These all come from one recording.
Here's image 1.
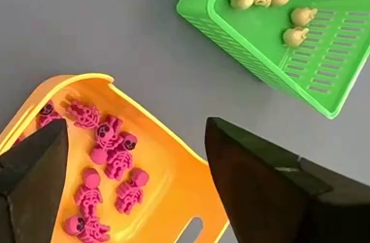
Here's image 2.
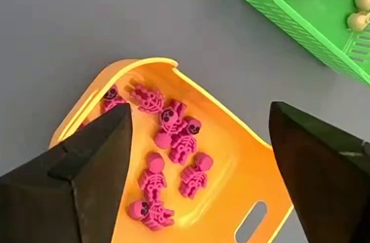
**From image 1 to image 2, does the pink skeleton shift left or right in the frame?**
Right

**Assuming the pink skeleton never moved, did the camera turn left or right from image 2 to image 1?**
Right

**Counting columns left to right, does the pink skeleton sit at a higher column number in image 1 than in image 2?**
No

